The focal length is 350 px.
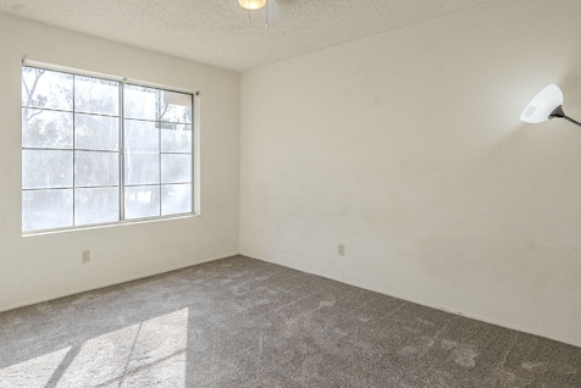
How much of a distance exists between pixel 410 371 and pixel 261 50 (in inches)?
127

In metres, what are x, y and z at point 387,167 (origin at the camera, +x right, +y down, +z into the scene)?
(0.92, -0.26, 3.49)

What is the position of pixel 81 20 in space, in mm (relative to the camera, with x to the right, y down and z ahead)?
(-1821, -1512, 2857)

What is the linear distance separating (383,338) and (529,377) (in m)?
0.83

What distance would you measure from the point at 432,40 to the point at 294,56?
1.53 m

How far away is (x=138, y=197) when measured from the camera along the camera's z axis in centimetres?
386

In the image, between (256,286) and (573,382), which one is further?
(256,286)

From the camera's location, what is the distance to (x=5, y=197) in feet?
9.19

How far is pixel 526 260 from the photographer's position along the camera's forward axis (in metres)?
2.83

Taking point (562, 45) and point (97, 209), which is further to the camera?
point (97, 209)

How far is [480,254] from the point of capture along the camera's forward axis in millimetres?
3028

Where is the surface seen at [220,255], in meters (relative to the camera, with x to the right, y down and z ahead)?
(-0.93, 0.80, 4.64)

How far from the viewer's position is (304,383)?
82.0 inches

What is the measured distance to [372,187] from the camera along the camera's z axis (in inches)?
142

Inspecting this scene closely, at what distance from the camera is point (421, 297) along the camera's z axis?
3.36 metres

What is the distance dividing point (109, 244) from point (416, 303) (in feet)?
9.90

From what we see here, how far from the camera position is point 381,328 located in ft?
9.23

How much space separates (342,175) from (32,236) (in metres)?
3.01

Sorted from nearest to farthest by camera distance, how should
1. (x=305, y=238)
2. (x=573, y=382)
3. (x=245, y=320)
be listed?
1. (x=573, y=382)
2. (x=245, y=320)
3. (x=305, y=238)

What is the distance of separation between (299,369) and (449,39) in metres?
2.82

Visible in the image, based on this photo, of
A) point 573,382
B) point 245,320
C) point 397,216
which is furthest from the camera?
point 397,216

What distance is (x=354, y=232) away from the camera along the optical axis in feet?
12.3
